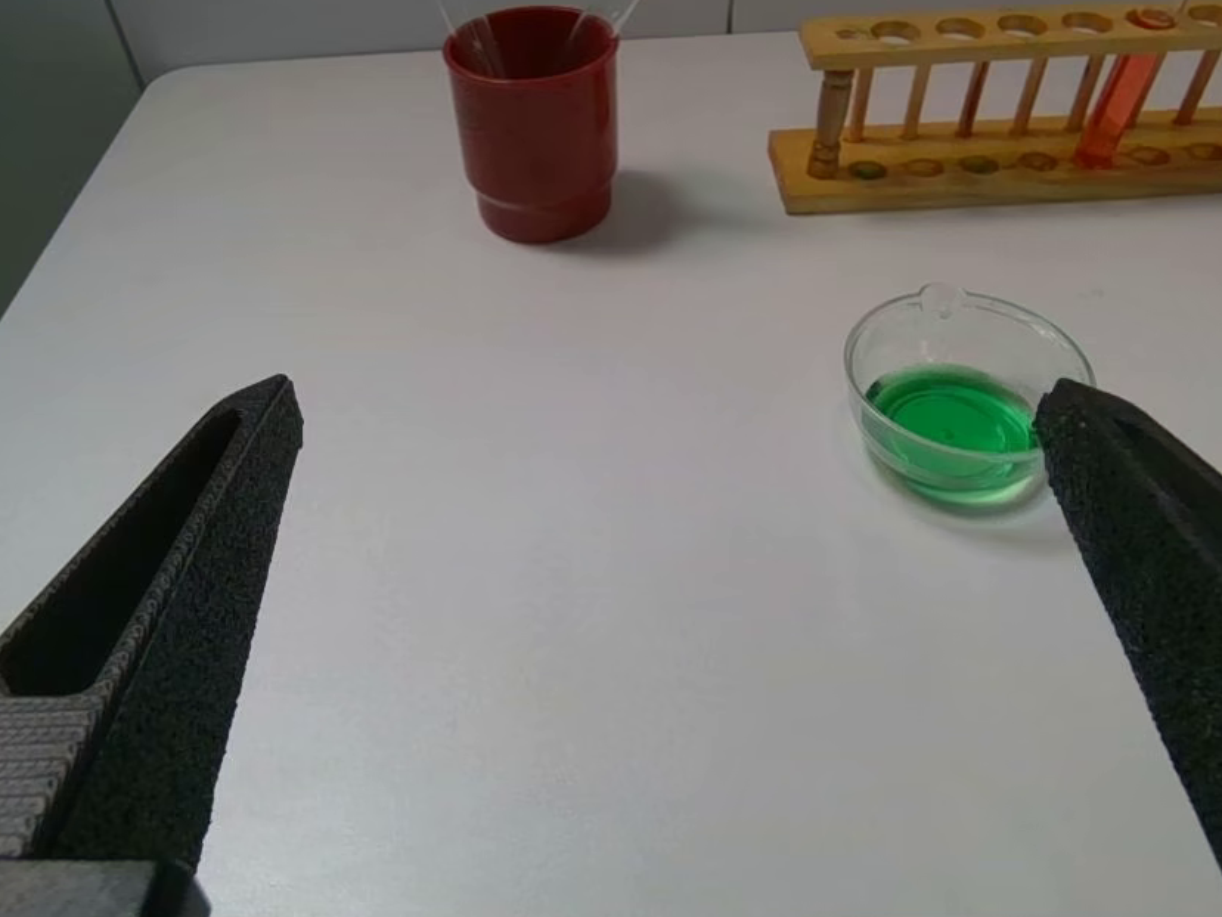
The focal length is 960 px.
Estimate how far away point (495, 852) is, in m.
0.280
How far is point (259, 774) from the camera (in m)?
0.299
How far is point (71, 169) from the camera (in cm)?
71.9
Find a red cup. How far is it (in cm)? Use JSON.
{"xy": [532, 117], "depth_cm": 42.8}
